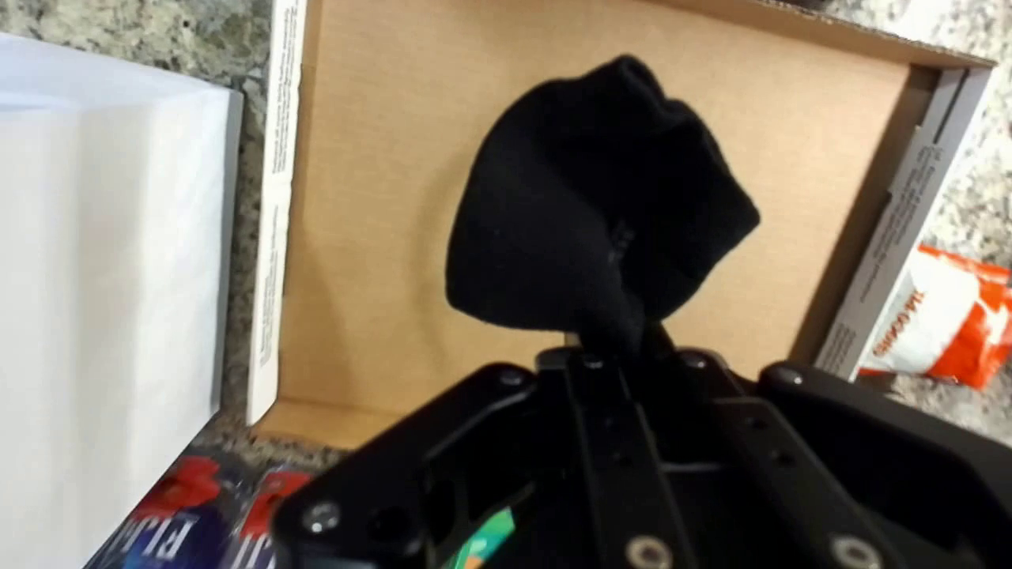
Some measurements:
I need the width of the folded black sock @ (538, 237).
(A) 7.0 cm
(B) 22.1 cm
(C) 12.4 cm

A

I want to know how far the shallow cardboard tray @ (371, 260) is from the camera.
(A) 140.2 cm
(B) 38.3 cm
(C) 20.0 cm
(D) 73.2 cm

B

